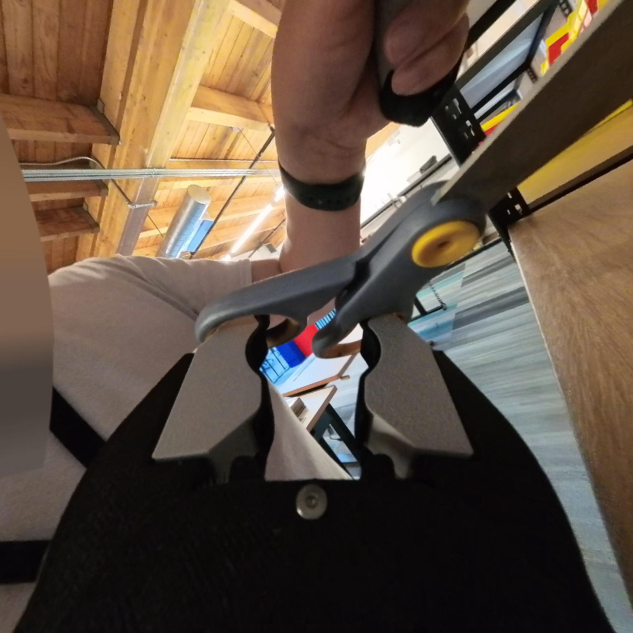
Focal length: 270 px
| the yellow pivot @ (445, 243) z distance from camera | 7 cm |
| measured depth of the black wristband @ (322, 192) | 19 cm |
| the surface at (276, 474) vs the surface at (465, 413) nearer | the surface at (465, 413) |
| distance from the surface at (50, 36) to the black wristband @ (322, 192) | 276 cm |
